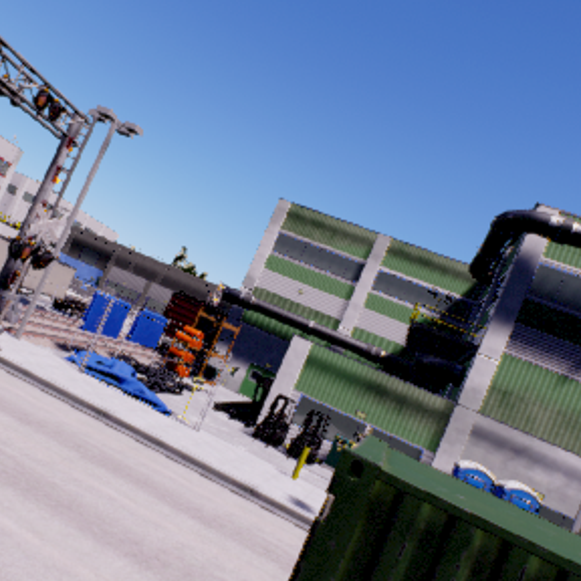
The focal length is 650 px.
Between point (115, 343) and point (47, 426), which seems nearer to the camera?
point (47, 426)

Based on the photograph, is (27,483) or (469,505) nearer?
(469,505)

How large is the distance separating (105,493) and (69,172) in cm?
1402

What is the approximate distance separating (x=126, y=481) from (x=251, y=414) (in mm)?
20514

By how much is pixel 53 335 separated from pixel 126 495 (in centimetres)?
1847

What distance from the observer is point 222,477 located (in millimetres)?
18262

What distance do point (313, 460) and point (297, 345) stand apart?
5.57m

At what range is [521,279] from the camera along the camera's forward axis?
31.3 metres

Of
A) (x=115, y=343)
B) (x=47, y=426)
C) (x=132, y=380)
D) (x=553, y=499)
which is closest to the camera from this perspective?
(x=47, y=426)

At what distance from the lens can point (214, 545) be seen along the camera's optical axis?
12.7 meters

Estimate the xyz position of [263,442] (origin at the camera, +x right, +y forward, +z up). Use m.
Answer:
(-1.43, 29.01, -6.80)

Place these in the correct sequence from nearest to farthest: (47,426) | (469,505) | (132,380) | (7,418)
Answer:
(469,505), (7,418), (47,426), (132,380)

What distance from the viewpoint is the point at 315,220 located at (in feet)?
164

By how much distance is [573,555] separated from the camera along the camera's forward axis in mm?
3421

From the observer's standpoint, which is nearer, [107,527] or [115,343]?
[107,527]

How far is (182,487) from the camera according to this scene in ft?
51.9

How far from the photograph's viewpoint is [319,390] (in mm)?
31889

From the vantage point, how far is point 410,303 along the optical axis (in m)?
48.0

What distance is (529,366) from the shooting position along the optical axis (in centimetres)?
3082

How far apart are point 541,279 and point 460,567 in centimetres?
3026

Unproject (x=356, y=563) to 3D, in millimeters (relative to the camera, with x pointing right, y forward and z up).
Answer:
(290, 3241, -1331)

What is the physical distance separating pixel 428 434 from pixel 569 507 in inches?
245

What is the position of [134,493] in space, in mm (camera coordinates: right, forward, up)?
(-3418, 13509, -4341)
